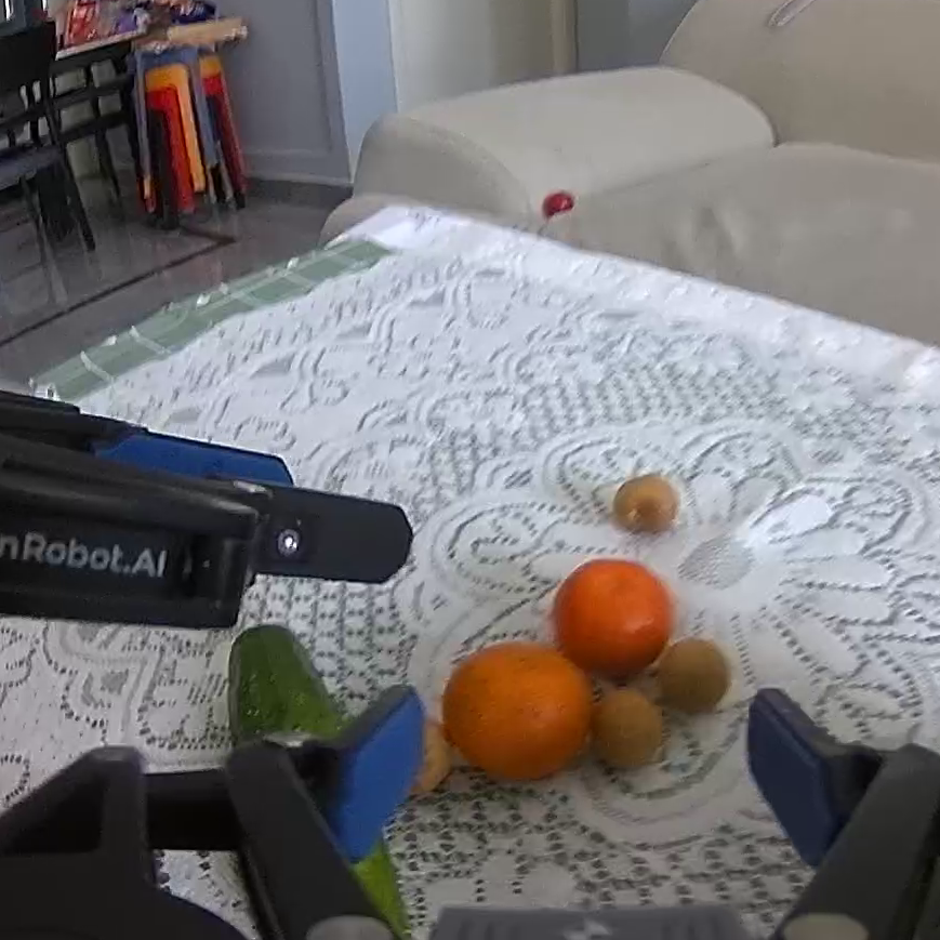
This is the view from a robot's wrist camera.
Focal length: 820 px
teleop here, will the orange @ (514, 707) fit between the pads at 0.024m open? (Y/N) N
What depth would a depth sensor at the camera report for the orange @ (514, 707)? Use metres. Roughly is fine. 0.24m
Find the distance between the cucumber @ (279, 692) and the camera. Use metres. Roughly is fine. 0.24m
